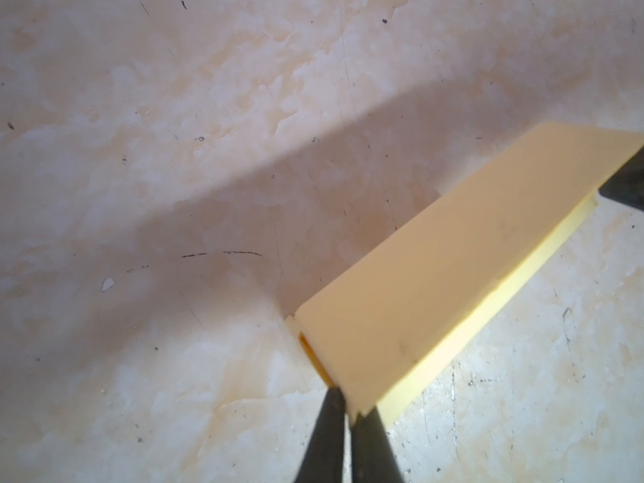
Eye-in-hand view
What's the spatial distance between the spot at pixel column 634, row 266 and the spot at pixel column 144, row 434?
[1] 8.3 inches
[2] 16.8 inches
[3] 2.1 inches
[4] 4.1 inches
2
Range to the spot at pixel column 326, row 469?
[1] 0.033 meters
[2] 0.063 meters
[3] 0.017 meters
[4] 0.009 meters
2
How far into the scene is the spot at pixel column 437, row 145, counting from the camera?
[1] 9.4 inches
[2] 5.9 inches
1
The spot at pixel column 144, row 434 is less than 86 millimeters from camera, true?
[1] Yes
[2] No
2
